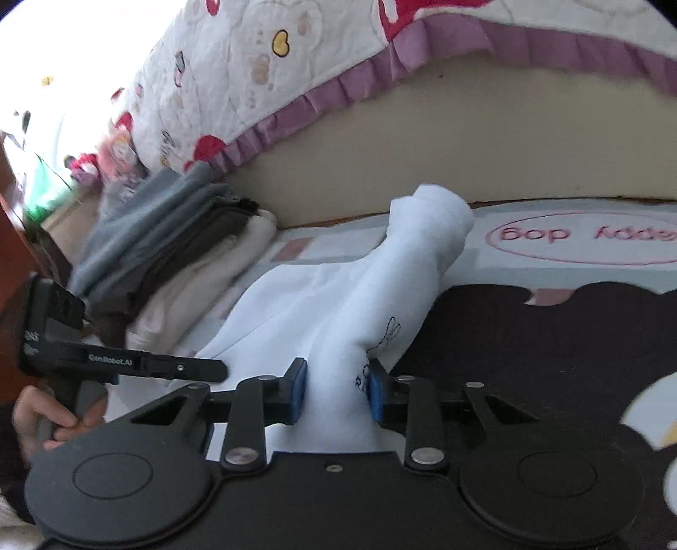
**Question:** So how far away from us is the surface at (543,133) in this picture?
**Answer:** 277 millimeters

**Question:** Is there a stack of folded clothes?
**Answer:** Yes, there is a stack of folded clothes on the left.

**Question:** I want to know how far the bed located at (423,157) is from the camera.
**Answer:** 385 millimeters

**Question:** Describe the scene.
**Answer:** A black gripper in the foreground is pinching a white piece of clothing over a patterned surface. To the left, a hand holds another black gripper next to a stack of folded clothes. A white quilt with a purple ruffled edge hangs across the top of the view.

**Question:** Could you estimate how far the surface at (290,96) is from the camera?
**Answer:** 394 millimeters

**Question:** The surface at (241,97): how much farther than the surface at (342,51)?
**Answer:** 116 millimeters

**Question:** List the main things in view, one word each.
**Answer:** gripper, garment, clothes, quilt, mat, hand, toys

